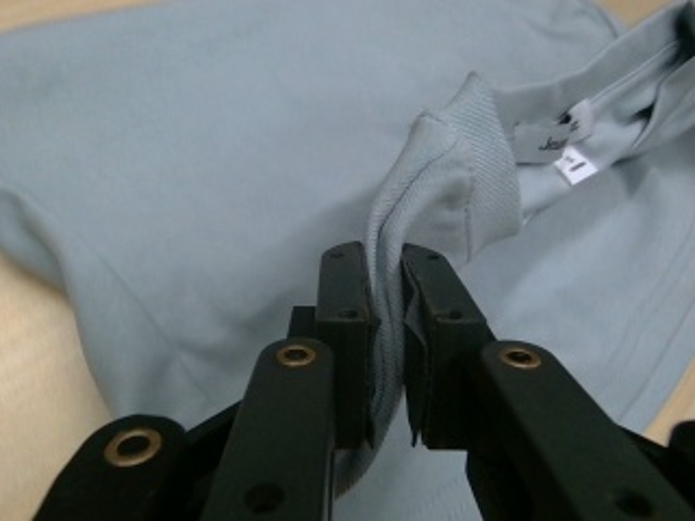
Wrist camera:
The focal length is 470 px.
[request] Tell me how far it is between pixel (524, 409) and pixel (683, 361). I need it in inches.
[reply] 6.6 in
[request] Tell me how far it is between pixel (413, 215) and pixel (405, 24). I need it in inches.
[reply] 7.4 in
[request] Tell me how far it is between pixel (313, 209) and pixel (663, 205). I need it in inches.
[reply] 7.0 in
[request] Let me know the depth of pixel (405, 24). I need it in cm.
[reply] 26.5 cm
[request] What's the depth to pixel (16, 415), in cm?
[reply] 11.7 cm
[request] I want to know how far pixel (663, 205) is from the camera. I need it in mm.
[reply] 232 mm
